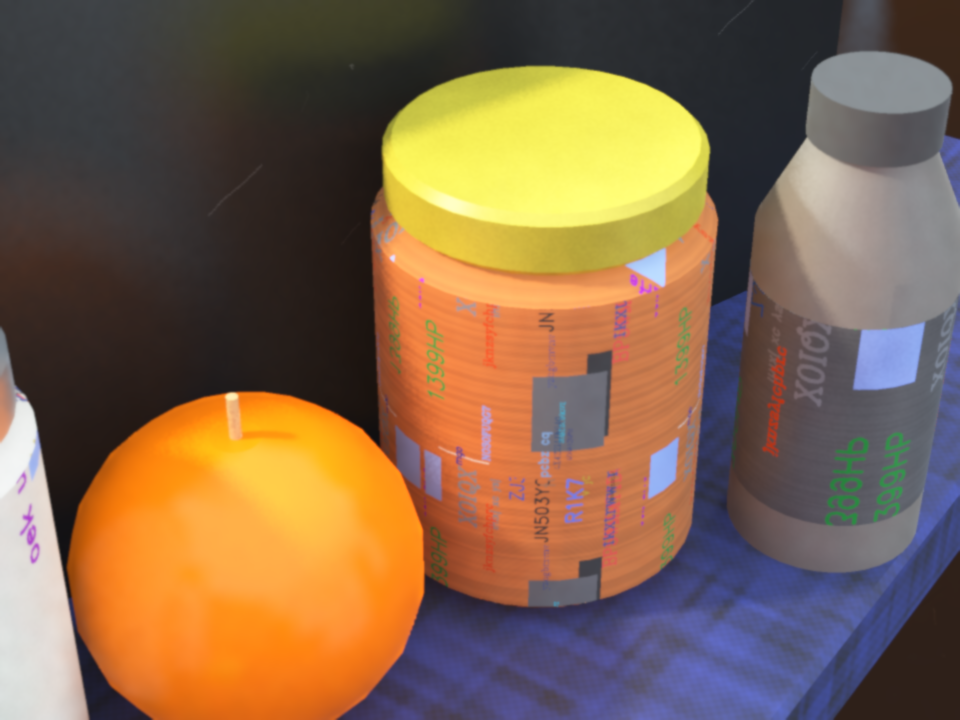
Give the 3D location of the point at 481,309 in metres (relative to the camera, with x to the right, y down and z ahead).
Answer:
(0.000, -0.011, 0.378)

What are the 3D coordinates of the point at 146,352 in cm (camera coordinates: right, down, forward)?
(-7.7, -0.2, 41.3)

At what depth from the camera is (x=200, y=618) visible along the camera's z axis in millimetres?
354

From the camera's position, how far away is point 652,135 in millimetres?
395

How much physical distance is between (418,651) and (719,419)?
0.393ft

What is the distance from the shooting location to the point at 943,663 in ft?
4.220

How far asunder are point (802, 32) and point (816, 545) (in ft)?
0.500

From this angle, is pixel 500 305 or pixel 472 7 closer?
pixel 500 305

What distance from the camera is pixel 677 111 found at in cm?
40.4

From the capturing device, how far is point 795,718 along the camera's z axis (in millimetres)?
411

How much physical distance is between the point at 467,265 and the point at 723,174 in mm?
154

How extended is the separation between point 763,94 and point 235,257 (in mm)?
171

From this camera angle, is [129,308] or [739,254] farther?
[739,254]

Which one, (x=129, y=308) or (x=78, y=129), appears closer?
(x=78, y=129)

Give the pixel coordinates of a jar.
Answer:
(544, 328)

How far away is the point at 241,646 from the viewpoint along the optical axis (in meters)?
0.355

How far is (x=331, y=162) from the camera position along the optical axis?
0.421 metres

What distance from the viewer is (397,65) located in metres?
0.419
